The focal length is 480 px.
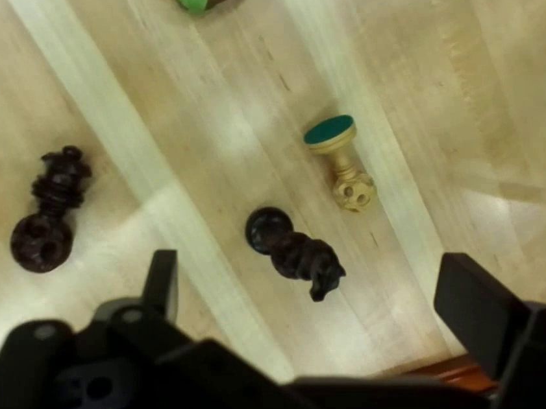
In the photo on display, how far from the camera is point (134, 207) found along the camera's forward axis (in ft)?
0.894

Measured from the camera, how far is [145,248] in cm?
28.0

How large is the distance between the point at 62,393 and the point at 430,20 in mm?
288

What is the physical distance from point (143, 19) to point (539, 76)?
0.830 feet

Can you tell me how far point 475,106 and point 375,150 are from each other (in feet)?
0.235

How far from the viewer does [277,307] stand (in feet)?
1.028

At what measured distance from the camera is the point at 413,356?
353 mm

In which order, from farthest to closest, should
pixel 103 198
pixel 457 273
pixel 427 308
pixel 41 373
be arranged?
pixel 427 308 > pixel 103 198 > pixel 457 273 > pixel 41 373

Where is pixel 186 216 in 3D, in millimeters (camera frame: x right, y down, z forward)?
(-53, 7, 282)

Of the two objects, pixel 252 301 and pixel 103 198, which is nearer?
pixel 103 198

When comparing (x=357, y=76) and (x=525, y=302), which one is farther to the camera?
(x=357, y=76)

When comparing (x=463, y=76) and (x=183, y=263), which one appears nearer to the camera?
(x=183, y=263)

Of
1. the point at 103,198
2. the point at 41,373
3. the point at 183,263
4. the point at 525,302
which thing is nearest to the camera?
the point at 41,373

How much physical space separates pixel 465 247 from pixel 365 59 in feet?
0.489

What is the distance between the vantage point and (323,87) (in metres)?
0.290

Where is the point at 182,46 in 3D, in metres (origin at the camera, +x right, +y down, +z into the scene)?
(-0.051, -0.087, 0.262)

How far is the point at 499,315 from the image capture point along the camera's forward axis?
5.23 inches

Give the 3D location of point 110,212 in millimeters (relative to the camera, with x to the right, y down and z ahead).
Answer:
(-95, 5, 269)

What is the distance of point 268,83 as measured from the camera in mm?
280

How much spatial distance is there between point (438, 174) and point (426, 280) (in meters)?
0.074

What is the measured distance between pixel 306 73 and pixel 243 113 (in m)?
0.044

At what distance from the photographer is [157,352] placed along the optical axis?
3.77 inches

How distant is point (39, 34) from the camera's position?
0.240 m
